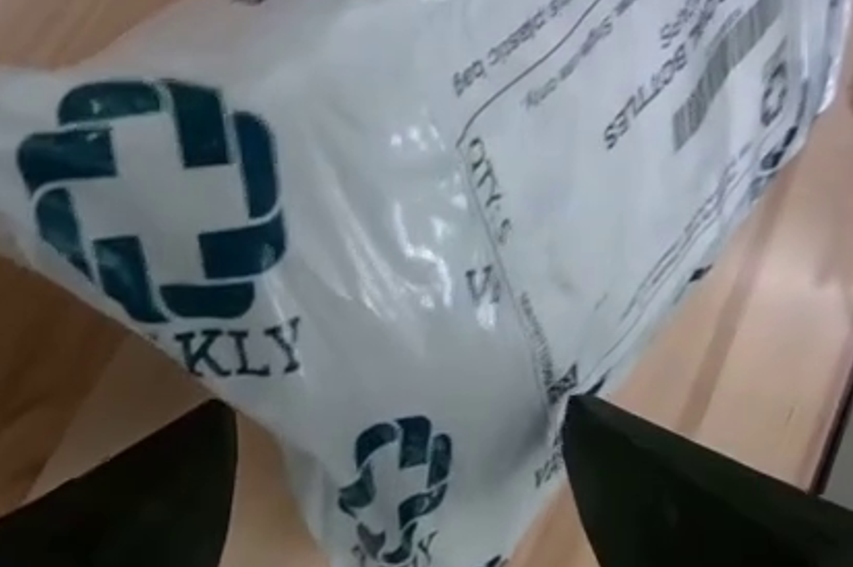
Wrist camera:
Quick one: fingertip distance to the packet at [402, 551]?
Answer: 0.9 inches
